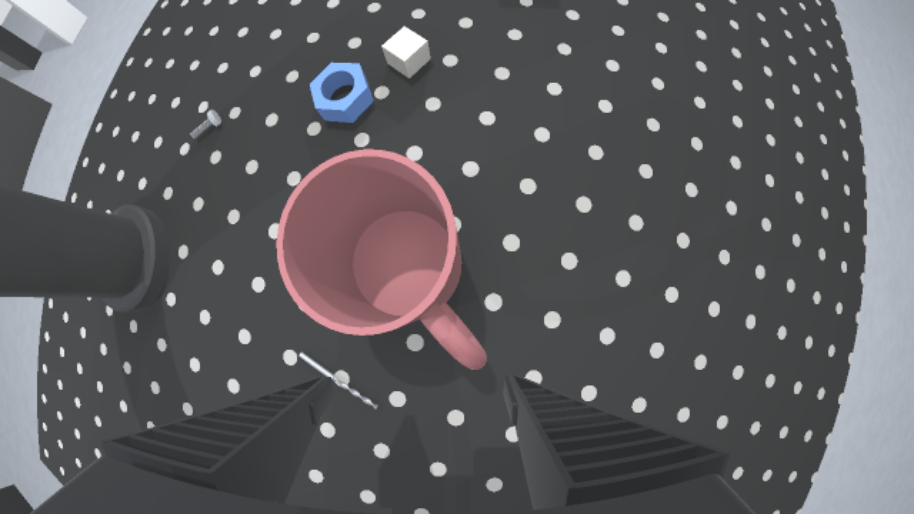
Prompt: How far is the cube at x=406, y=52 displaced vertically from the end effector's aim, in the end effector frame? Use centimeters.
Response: up 17.3

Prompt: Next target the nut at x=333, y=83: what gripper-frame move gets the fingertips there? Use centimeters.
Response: left 7.4; up 15.7; forward 14.4

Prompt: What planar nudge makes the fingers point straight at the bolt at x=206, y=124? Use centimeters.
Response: left 18.6; up 13.7

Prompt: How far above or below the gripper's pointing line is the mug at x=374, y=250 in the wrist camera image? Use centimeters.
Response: up 3.7

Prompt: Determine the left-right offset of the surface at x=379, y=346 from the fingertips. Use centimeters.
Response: left 3.4

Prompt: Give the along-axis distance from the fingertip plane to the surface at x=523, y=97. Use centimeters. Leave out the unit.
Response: 14.4

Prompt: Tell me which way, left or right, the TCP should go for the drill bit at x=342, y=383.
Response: left

